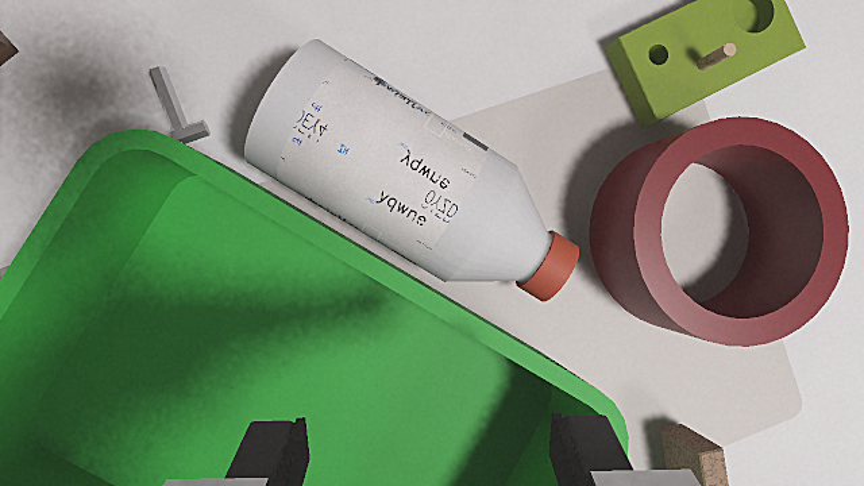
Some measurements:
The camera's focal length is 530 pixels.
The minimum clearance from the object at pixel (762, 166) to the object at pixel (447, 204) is 19mm.
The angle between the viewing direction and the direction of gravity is 6 degrees.
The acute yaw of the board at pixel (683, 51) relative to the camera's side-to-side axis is 26 degrees.
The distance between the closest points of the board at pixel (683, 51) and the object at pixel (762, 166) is 9mm.
